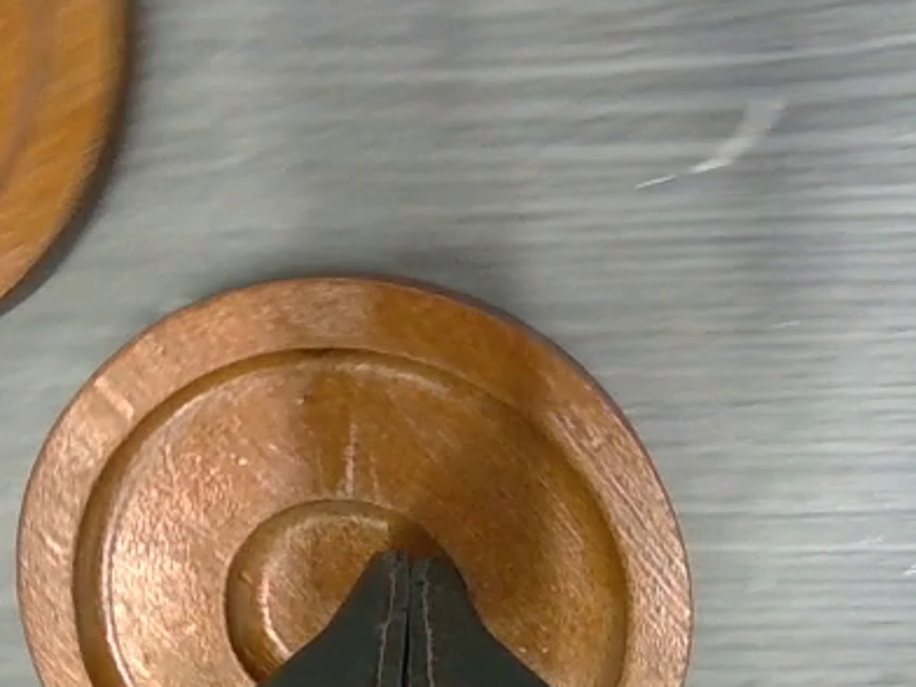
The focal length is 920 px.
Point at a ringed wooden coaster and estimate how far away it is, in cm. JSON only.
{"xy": [290, 431], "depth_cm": 14.6}
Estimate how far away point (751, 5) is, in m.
0.124
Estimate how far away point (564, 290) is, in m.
0.138
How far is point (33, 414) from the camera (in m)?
0.154
